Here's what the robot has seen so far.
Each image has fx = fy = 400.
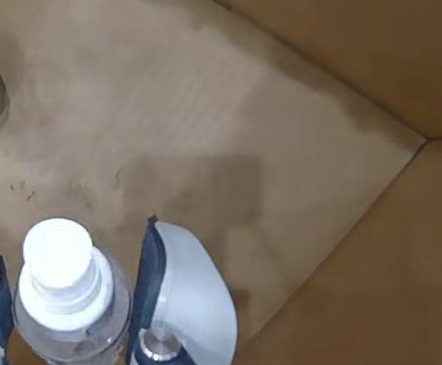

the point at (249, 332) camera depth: 237mm.
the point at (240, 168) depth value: 226mm.
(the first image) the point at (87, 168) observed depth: 222mm.
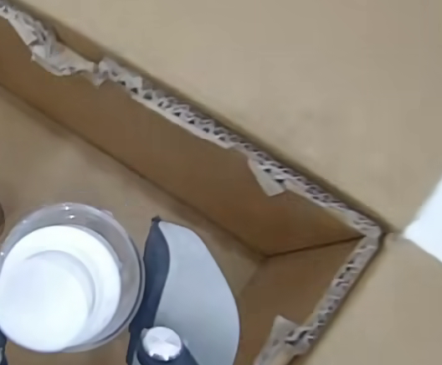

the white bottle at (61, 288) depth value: 80mm.
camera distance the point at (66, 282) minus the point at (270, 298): -163mm.
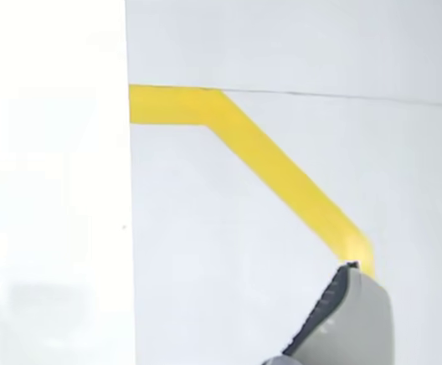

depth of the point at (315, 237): 1073mm.
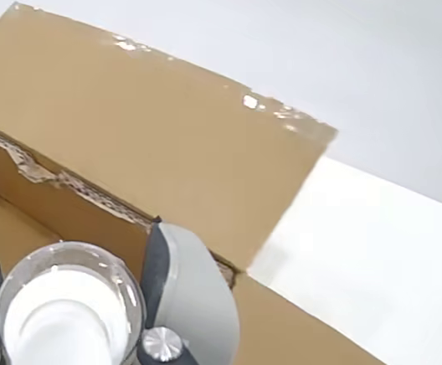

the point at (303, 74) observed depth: 1481mm.
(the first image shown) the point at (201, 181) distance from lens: 226mm.
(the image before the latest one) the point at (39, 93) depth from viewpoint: 311mm.
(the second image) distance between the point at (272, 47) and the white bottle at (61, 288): 146mm.
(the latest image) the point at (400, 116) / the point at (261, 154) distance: 1218mm.
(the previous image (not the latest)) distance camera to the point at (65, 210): 303mm.
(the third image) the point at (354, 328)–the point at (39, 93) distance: 296mm.
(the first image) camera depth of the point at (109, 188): 224mm.
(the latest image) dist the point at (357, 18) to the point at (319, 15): 126mm.
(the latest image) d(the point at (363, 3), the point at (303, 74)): 416mm.
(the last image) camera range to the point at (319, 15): 1649mm.
